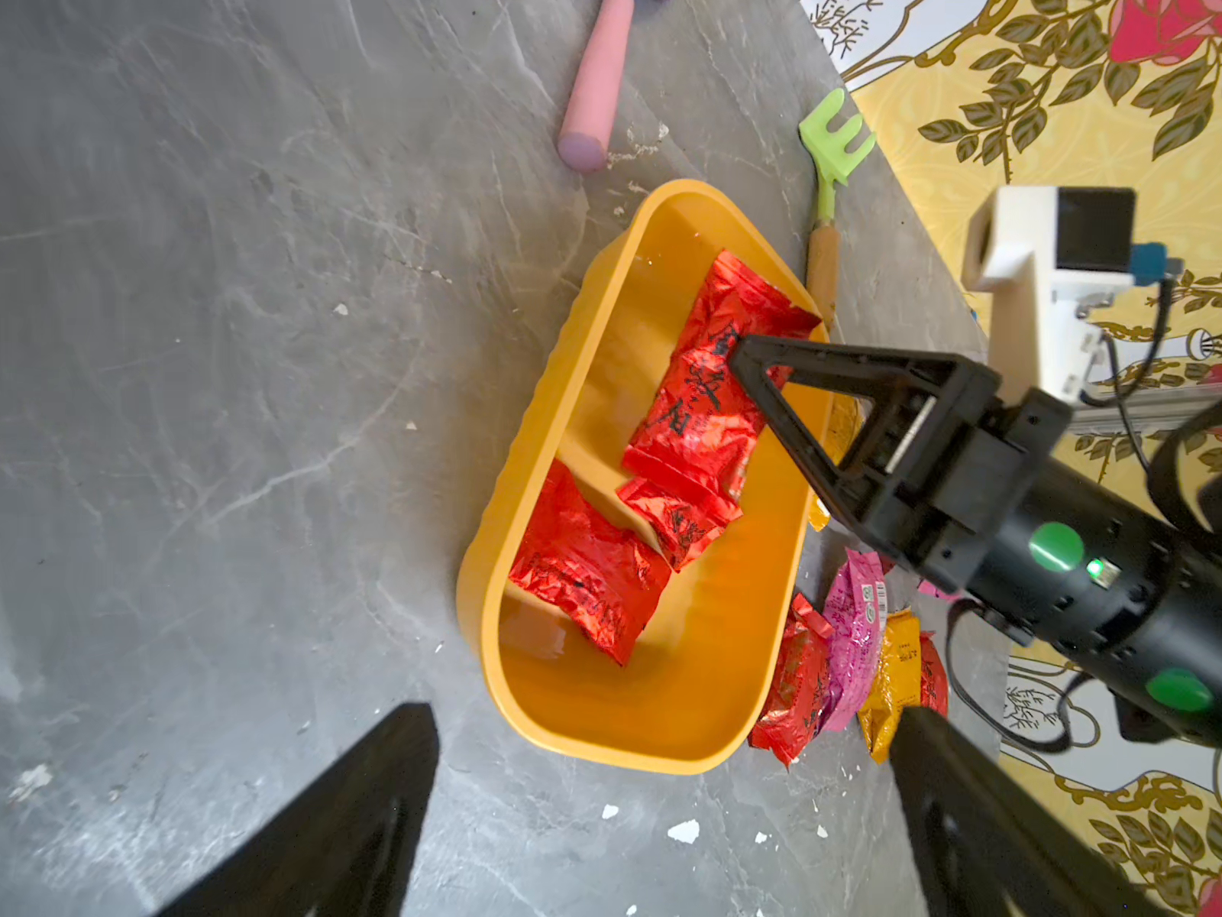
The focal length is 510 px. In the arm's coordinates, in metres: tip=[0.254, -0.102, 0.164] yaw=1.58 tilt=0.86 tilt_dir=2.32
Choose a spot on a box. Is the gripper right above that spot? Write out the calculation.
Box: at (674, 706)
Spot straight below the gripper: (410, 594)
Offset right in the image ≈ 0.118 m
Offset up in the image ≈ -0.063 m
Image right, in the arm's axes = (cos(yaw), sin(yaw)) = (cos(1.58), sin(1.58)) = (-0.009, 1.000)
Image up, in the arm's axes = (-sin(yaw), cos(yaw)) = (-1.000, -0.009)
Move = offset right * image right + offset up * image up = 0.118 * (-0.009, 1.000) + (-0.063) * (-1.000, -0.009) = (0.062, 0.119) m
Goal = tip + move = (0.254, -0.102) + (0.062, 0.119) = (0.316, 0.017) m
Length of the move = sqrt(0.062^2 + 0.119^2) = 0.134 m
Lined up (within 0.02 m)? 0.134 >= 0.02, so no
